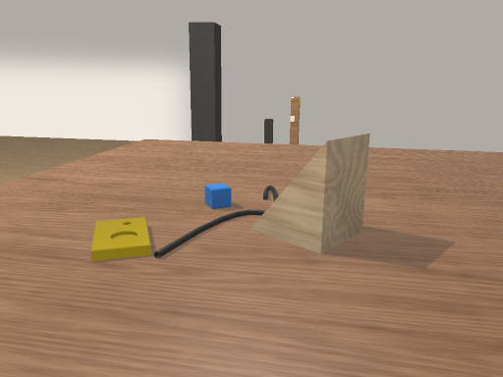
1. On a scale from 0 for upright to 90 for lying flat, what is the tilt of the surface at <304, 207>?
0°
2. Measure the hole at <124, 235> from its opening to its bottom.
0.4 cm
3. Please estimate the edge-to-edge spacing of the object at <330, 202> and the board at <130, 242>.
10.4 cm
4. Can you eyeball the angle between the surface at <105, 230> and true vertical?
90°
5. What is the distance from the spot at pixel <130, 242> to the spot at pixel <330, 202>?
18.6 cm
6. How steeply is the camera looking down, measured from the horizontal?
15°
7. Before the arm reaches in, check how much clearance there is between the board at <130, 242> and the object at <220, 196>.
9.0 cm
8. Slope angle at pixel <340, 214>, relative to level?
90°
